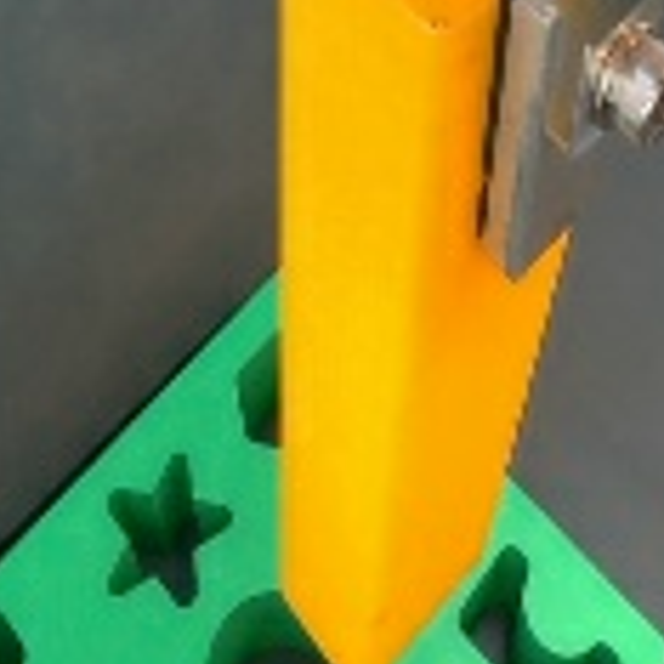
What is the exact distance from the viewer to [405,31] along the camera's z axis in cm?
11.7

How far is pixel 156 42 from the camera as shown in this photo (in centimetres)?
47.1

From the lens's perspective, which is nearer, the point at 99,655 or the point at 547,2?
the point at 547,2

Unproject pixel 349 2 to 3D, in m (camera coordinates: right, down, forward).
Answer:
(0.002, -0.035, 0.124)

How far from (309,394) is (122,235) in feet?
1.02

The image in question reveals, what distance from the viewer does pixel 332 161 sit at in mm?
142

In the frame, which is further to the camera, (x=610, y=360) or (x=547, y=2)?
(x=610, y=360)

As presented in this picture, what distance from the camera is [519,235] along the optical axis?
0.13 m

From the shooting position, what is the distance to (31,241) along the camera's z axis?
0.45m

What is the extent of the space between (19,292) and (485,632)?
0.26 m

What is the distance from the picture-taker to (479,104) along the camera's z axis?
4.93 inches

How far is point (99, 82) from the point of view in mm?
457

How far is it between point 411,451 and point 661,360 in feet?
1.17

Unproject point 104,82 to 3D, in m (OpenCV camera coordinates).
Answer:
(-0.115, -0.096, 0.458)

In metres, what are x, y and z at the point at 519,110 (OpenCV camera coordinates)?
(0.026, -0.023, 0.122)

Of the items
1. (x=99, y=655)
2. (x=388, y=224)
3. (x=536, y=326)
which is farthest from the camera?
(x=99, y=655)

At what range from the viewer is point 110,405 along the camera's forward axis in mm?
473

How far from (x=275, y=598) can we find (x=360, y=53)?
0.29 metres

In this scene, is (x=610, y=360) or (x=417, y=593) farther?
(x=610, y=360)

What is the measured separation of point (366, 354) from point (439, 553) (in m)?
0.07

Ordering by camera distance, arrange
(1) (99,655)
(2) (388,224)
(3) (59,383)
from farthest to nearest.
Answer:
(3) (59,383)
(1) (99,655)
(2) (388,224)

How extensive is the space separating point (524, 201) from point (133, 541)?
0.34 meters

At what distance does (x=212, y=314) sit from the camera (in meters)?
0.50
